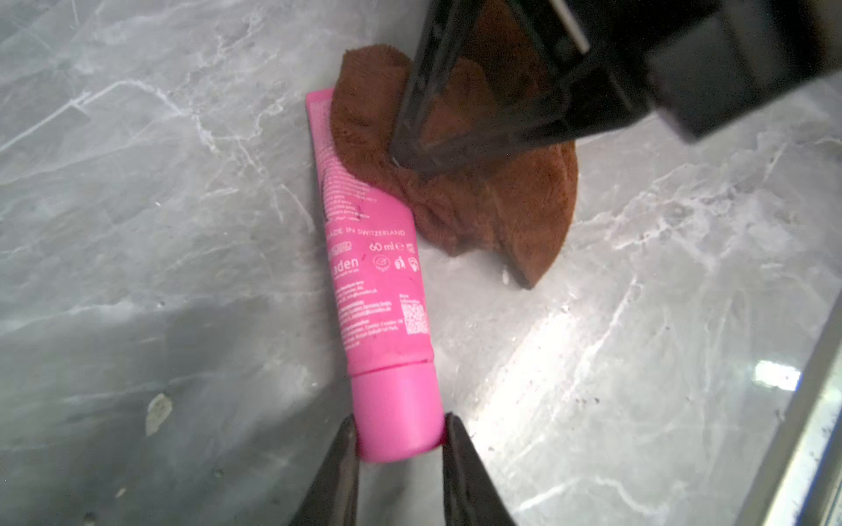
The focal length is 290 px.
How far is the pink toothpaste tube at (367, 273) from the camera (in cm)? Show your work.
Actual size ≈ 3.2 cm
Edges: (332, 279), (419, 266)
Size in pixels = sqrt((419 - 332)^2 + (279 - 266)^2) = 88 px
Depth = focal length * actual size / size in pixels = 290 * 3.2 / 88 = 10.5 cm
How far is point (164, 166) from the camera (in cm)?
13.2
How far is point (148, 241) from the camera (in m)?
0.12
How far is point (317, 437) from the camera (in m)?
0.11
